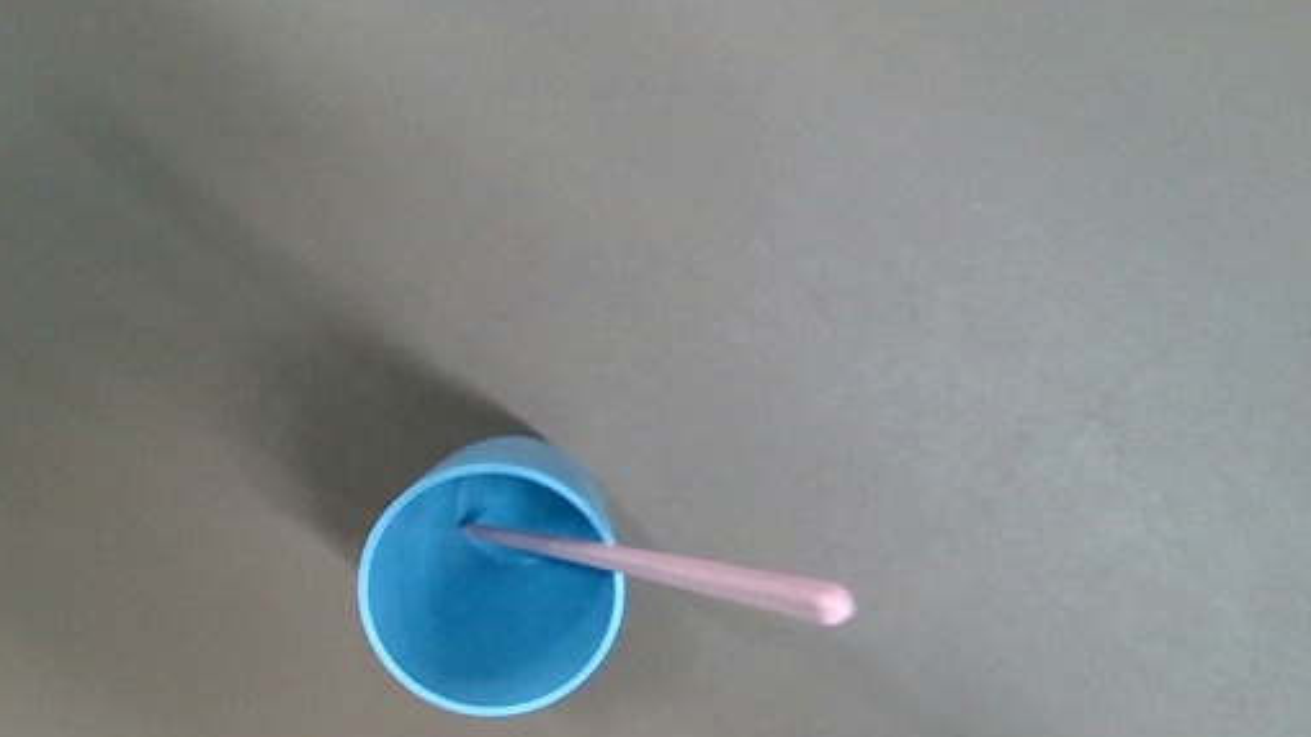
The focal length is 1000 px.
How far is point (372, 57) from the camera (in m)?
0.35
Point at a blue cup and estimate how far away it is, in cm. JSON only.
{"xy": [490, 632], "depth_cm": 34.3}
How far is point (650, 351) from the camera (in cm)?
37.5
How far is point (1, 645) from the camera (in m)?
0.41
